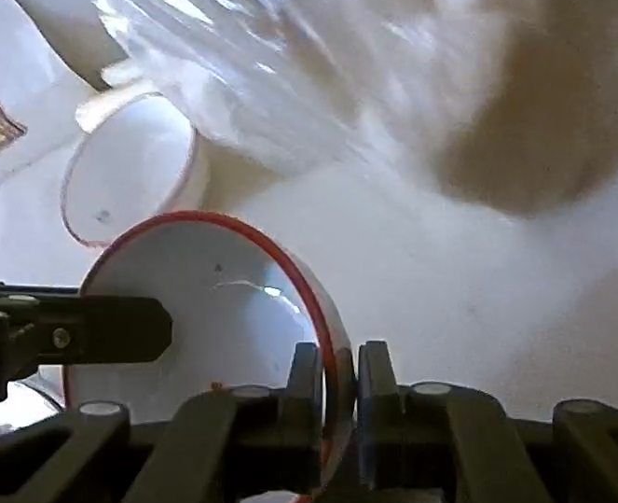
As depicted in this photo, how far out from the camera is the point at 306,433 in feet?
0.316

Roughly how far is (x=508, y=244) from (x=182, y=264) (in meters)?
0.139

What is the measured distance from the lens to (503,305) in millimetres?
252

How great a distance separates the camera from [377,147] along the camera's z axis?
0.243 meters

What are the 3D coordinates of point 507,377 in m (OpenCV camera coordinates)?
(0.071, 0.046, 0.240)

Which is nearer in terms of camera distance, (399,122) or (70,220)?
(399,122)

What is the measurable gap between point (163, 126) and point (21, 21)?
0.107 metres

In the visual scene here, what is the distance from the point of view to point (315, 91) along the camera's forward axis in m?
0.281

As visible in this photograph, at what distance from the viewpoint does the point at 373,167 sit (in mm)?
310

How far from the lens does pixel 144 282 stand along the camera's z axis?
0.180m

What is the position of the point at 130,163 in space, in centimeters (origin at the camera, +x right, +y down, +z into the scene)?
(-9.9, -4.7, 37.2)

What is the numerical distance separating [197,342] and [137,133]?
21.7 cm

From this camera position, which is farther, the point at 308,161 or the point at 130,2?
the point at 308,161

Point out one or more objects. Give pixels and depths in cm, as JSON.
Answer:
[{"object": "bowl", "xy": [226, 293], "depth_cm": 17.5}]

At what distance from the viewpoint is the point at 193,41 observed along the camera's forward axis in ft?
0.866

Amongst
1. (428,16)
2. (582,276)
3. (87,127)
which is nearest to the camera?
(428,16)

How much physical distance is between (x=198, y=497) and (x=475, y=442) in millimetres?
35

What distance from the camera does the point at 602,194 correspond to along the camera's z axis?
250 millimetres
